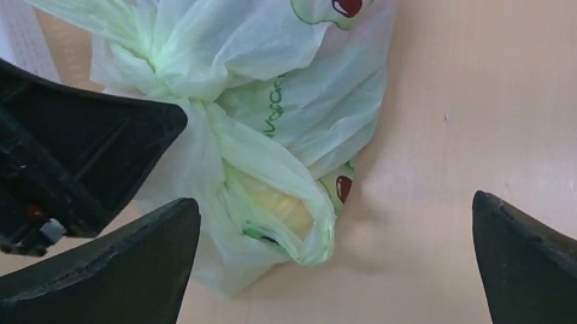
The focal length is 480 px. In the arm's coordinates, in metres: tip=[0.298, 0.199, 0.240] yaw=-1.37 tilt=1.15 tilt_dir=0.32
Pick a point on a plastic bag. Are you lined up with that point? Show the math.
Plastic bag: pixel (253, 24)
Going straight down, the gripper lands at: (421, 242)
Error right in the image ≈ -0.080 m
Error up in the image ≈ 0.125 m
Image right, in the arm's axes = (cos(yaw), sin(yaw)) = (cos(-1.37), sin(-1.37)) = (0.199, -0.980)
Image up, in the arm's axes = (-sin(yaw), cos(yaw)) = (0.980, 0.199)
Move = error right * image right + error up * image up = -0.080 * (0.199, -0.980) + 0.125 * (0.980, 0.199) = (0.107, 0.103) m
Target = tip + move = (0.298, 0.199) + (0.107, 0.103) = (0.405, 0.302) m
Length of the move = sqrt(0.107^2 + 0.103^2) = 0.149 m
Lined up (within 0.02 m)? 0.149 >= 0.02, so no
